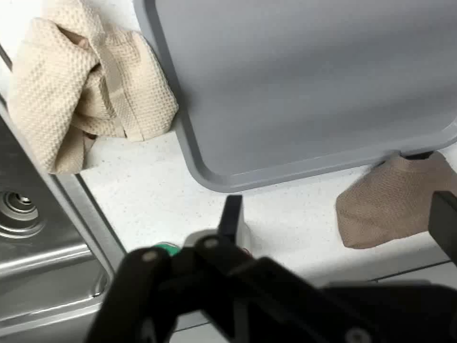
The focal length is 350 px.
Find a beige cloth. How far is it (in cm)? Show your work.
Location: (89, 87)
Opposite edges: (10, 113), (150, 48)
Size in pixels = sqrt((150 - 10)^2 + (113 - 48)^2) = 154 px
Physical size ≈ 16.3 cm
Distance = focal length * physical size / size in pixels = 350 * 16.3 / 154 = 37.0 cm
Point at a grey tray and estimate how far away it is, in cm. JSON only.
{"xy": [320, 85], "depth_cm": 45.3}
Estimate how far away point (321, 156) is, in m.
0.509
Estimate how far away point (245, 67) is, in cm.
42.9
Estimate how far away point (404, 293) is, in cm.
9.0
